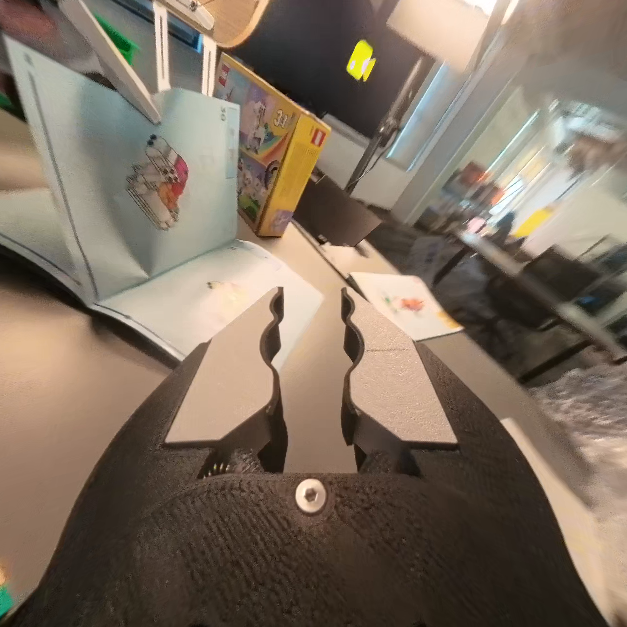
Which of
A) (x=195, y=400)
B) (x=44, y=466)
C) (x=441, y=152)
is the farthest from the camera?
(x=441, y=152)

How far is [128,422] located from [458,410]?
0.284 ft

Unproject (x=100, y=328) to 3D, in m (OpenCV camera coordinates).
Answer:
(-0.131, 0.009, 0.161)

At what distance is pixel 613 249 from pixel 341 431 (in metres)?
6.864

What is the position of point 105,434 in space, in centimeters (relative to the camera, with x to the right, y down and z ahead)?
(-10.0, 5.8, 12.7)

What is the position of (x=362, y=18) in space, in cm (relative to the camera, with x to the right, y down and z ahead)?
(25.6, -152.4, 136.0)

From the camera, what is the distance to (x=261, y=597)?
3.9 cm

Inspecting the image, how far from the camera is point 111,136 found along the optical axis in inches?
6.07

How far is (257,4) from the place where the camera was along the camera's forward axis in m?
0.333

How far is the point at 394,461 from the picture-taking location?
0.213 feet

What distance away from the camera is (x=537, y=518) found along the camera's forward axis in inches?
1.98

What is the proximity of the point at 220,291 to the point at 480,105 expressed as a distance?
5.549 m

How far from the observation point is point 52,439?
11.7cm

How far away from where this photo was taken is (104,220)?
0.163 m

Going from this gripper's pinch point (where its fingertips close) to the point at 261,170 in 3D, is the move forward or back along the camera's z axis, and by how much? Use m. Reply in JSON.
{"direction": "forward", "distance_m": 0.158}

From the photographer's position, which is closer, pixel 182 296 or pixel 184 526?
pixel 184 526

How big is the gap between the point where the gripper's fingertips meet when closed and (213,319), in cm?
9.4

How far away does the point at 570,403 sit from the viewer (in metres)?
0.316

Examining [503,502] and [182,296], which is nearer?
[503,502]

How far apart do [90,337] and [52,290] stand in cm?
4.4

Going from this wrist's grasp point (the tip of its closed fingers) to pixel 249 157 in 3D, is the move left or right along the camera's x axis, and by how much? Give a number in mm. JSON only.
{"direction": "left", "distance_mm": 78}

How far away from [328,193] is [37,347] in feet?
1.621

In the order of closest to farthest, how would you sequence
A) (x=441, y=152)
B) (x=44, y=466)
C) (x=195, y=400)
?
(x=195, y=400)
(x=44, y=466)
(x=441, y=152)

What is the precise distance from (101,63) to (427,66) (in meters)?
0.622

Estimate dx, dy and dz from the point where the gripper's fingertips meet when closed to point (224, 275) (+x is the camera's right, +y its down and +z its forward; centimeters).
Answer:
(-8.4, -2.2, 9.5)

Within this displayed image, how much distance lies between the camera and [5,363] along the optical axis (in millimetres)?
128

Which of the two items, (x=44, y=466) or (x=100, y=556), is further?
(x=44, y=466)
